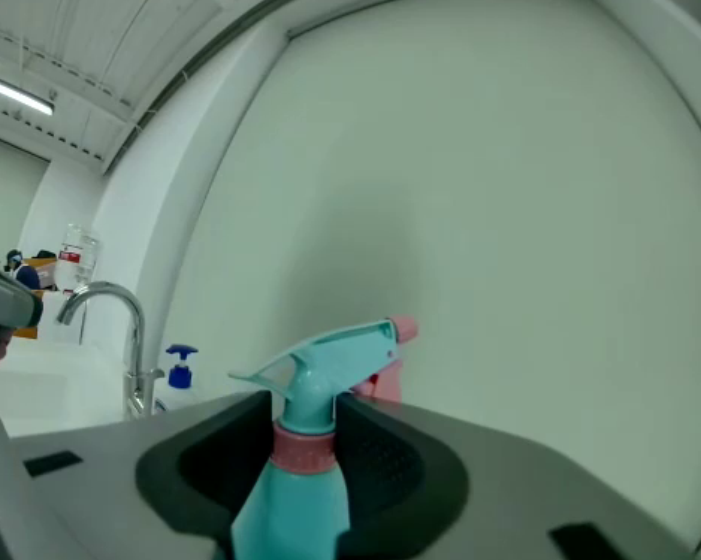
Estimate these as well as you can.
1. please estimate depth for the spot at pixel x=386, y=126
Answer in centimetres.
Looks like 46.8 centimetres.
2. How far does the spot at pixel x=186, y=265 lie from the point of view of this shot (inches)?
About 23.8 inches.
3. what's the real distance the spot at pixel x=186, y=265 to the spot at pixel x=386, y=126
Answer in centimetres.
Close to 69.9 centimetres.
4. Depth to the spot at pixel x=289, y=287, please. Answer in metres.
0.457 metres.
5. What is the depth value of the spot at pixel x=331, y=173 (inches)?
The camera is 19.4 inches from the spot at pixel x=331, y=173.
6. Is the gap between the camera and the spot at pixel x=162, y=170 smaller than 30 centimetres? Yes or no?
No
